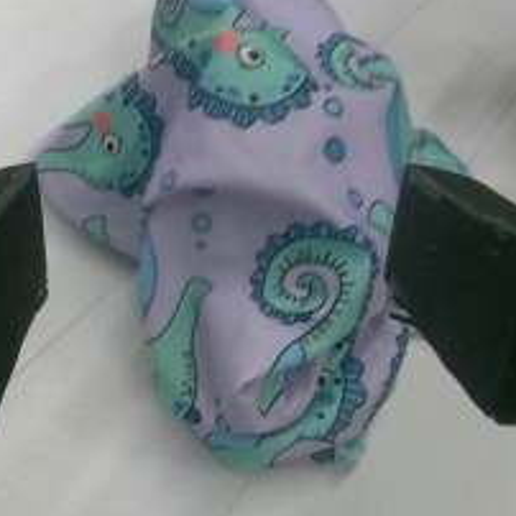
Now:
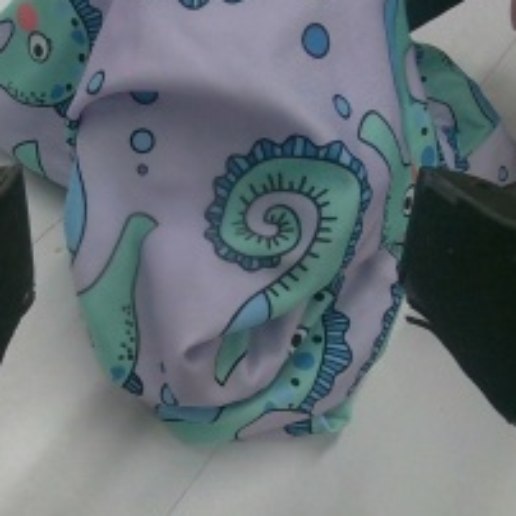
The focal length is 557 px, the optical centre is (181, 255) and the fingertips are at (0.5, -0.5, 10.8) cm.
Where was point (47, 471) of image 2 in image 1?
[116, 490]
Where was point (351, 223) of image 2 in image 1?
[364, 288]
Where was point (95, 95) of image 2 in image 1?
[168, 190]
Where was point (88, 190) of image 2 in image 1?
[158, 261]
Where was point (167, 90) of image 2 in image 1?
[222, 188]
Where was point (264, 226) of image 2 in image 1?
[297, 289]
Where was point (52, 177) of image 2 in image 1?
[115, 245]
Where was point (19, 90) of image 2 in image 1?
[92, 176]
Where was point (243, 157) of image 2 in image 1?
[280, 236]
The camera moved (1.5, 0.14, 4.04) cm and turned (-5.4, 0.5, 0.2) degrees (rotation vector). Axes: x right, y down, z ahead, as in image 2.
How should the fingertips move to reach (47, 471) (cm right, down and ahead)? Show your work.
Match in image 1: (116, 490)
Lens distortion: small
Corrected for the turn = (116, 490) rotated by (5.4, -0.5, -0.2) degrees = (114, 431)
Disparity in x = 114 - 47 = 67 px
Pixels from centre = 114 - 181 = -67 px
Depth = (focal length * move right - pixels from centre * move ahead) / disparity = (557 * 1.5 - (-67) * 4.04) / 67 = (835.5 - (-270.68)) / 67 = 1106.18 / 67 = 16.5 cm
Right of the camera = (x - centre x) * depth / focal length = (47 - 181) * 16.5 / 557 = -4.0 cm
Down from the camera = (y - centre y) * depth / focal length = (471 - 255) * 16.5 / 557 = 6.4 cm
Offset = (right, down, depth) - fingertips = (-4.0, 6.4, 16.5) - (0.5, -0.5, 10.8) = (-4.5, 6.9, 5.7) cm
Is that point where the fingertips would close? no
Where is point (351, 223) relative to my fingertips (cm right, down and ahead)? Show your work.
Match in image 1: (364, 288)
Lens distortion: small
Corrected for the turn = (364, 288) rotated by (5.4, -0.5, -0.2) degrees = (358, 235)
Disparity in y = 235 - 223 = 12 px
Pixels from centre = 235 - 255 = -20 px
Depth = (focal length * move down - pixels from centre * move ahead) / disparity = (557 * 0.14 - (-20) * 4.04) / 12 = (77.98 - (-80.8)) / 12 = 158.78 / 12 = 13.2 cm
Right of the camera = (x - centre x) * depth / focal length = (351 - 181) * 13.2 / 557 = 4.0 cm
Down from the camera = (y - centre y) * depth / focal length = (223 - 255) * 13.2 / 557 = -0.8 cm
Offset = (right, down, depth) - fingertips = (4.0, -0.8, 13.2) - (0.5, -0.5, 10.8) = (3.5, -0.3, 2.4) cm
Is that point where the fingertips would close? no
